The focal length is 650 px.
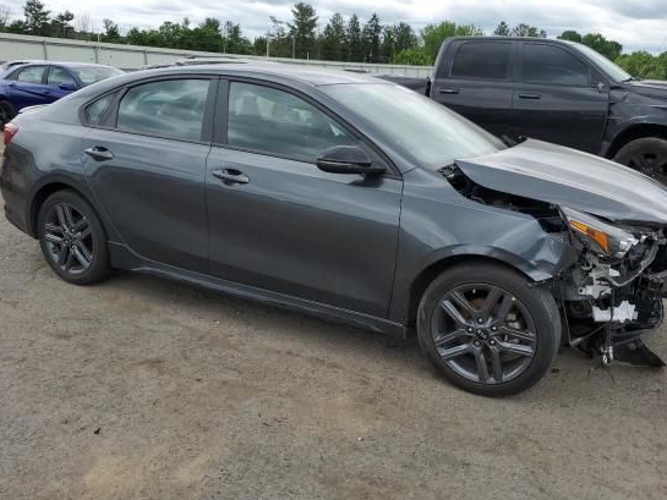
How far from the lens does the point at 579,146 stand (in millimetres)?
8342

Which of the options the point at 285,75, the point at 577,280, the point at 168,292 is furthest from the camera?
the point at 168,292

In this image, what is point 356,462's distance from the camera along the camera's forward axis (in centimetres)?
286

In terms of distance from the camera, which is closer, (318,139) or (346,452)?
(346,452)

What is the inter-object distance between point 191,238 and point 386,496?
2.18 metres

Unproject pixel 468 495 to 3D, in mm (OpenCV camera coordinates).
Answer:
(553, 1010, 2657)

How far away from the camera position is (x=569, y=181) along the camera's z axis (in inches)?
138

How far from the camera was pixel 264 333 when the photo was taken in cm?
415

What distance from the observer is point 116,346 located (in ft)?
12.9

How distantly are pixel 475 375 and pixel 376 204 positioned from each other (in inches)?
41.6

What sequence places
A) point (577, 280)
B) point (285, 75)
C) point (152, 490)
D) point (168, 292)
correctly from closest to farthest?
point (152, 490) → point (577, 280) → point (285, 75) → point (168, 292)

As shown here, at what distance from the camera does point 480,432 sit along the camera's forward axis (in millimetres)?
3109

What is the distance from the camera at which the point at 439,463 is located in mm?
2860

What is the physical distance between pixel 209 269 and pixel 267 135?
0.94 m

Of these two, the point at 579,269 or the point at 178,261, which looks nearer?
the point at 579,269

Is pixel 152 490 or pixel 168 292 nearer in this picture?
pixel 152 490

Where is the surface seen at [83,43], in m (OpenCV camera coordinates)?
(-10.58, -8.78, 27.74)

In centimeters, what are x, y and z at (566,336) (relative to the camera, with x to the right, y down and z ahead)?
(122, 46, 336)

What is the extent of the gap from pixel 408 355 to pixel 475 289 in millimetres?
797

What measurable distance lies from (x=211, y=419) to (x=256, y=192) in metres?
1.35

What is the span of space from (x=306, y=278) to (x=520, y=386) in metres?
1.33

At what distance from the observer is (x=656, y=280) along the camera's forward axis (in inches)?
137

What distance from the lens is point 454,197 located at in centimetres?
338
